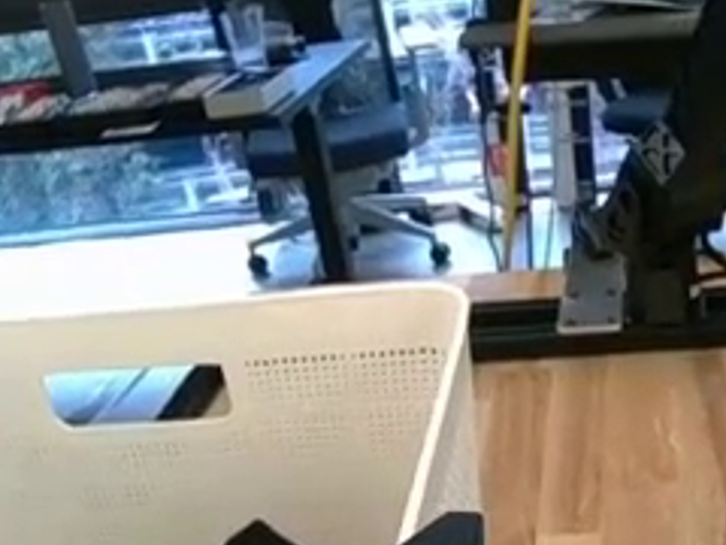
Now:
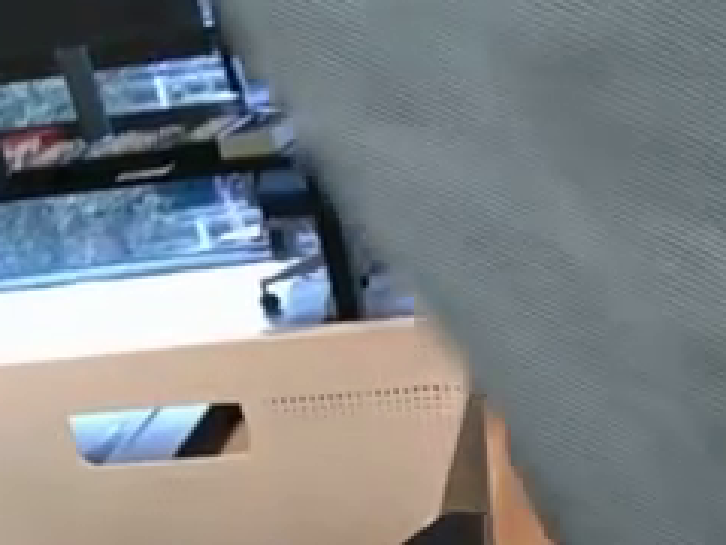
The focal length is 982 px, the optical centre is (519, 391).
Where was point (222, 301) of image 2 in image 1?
[209, 262]
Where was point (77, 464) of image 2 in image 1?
[54, 425]
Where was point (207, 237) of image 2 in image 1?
[195, 198]
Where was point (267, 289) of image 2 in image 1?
[255, 251]
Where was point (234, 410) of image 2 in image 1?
[216, 372]
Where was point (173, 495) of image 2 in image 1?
[152, 458]
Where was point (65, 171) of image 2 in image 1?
[49, 126]
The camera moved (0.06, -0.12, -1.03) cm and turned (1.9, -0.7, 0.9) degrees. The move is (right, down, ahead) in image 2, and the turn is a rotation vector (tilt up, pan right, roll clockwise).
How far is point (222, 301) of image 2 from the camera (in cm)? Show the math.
In image 1: (209, 262)
Lens distortion: small
With the camera's turn undone = (209, 262) rotated by (-1.9, 0.7, -0.9) degrees = (222, 300)
Parallax in y = 300 − 301 = -1 px, too small to triangulate
Depth by eye ≈ 319.3 cm
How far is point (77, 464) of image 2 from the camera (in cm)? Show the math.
In image 1: (54, 425)
Lens distortion: small
With the camera's turn undone = (54, 425) rotated by (-1.9, 0.7, -0.9) degrees = (69, 465)
Parallax in x = 69 − 77 = -8 px, too small to triangulate
Depth by eye ≈ 42.7 cm
